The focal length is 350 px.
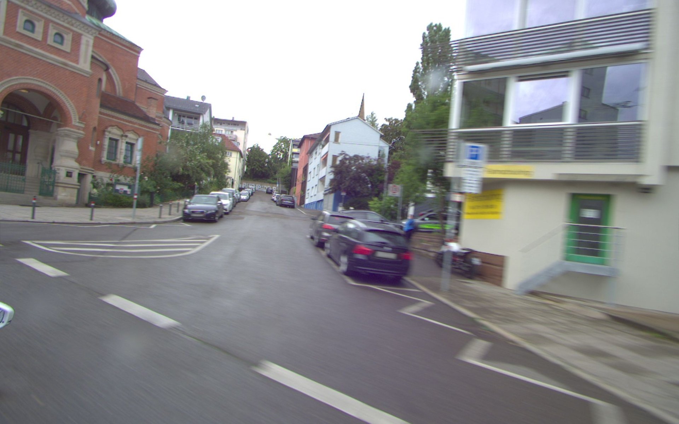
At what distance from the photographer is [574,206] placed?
383 inches

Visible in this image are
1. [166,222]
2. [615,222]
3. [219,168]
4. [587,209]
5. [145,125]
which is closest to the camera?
[615,222]

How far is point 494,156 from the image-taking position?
34.1 feet

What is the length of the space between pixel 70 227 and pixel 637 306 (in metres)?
17.2

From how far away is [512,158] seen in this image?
10.0 meters

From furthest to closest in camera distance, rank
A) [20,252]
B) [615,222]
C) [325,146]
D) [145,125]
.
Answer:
1. [325,146]
2. [145,125]
3. [615,222]
4. [20,252]

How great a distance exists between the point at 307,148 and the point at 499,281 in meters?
59.1

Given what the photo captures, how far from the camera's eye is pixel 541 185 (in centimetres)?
991

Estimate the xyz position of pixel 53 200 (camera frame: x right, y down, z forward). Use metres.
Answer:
(-16.27, -1.12, 19.77)

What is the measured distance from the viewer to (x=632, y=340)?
19.6ft

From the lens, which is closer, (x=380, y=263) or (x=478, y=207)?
(x=380, y=263)

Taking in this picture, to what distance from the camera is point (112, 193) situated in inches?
846

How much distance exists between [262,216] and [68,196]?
37.7ft

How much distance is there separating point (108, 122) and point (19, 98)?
201 inches

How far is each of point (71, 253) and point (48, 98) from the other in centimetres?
1764

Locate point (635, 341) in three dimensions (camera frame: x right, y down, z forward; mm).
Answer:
(5016, 1970, 5942)

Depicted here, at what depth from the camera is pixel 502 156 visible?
33.5ft

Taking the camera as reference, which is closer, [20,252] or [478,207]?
[20,252]

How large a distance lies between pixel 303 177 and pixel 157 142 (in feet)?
111

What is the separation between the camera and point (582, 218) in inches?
436

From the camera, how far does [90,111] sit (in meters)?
22.8

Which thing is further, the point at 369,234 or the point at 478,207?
the point at 478,207

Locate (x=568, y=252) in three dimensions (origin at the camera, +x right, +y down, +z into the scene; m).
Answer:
(6.36, 0.84, 9.74)
